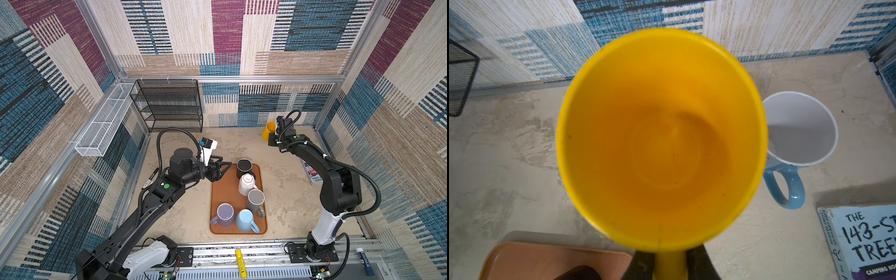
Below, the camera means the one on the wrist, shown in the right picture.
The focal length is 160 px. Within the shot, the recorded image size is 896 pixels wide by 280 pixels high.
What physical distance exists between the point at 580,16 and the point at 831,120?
1.283ft

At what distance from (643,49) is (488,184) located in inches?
17.77

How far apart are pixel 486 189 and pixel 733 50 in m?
0.570

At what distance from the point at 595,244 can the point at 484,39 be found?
42.6cm

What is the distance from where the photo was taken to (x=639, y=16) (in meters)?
0.275

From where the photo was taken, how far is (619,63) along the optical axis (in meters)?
0.071

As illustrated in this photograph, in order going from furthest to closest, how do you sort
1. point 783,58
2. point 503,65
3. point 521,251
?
1. point 503,65
2. point 783,58
3. point 521,251

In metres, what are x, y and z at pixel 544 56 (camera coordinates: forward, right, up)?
(0.345, -0.276, 0.168)

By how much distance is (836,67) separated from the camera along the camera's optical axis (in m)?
0.297

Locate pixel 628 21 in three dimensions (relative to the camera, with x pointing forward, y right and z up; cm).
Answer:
(28.2, -7.3, 19.5)

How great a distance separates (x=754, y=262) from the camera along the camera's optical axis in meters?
0.220

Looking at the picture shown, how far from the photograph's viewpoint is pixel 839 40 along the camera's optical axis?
1.005ft

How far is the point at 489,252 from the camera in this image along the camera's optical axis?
27.4cm

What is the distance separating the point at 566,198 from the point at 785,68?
0.477 metres

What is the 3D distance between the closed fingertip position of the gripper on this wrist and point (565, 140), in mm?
72

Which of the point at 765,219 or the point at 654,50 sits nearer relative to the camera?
the point at 654,50

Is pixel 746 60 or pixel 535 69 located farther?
pixel 535 69

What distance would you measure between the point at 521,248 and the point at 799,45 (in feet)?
2.047

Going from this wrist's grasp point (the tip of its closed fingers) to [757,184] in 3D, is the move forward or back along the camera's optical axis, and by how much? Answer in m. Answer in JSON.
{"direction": "back", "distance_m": 0.035}

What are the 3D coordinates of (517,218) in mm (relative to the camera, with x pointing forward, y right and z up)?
(287, -278, -138)

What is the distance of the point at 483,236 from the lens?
0.285 m

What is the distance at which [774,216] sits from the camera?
23.4 centimetres

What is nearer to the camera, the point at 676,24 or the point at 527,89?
the point at 676,24

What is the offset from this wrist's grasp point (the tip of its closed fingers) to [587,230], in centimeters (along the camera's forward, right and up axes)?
(16.9, -13.8, -9.4)

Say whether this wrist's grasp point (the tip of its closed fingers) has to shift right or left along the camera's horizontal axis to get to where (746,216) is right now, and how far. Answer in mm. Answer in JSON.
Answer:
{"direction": "right", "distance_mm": 117}

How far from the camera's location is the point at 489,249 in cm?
27.6

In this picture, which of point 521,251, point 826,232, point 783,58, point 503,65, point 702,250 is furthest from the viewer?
point 503,65
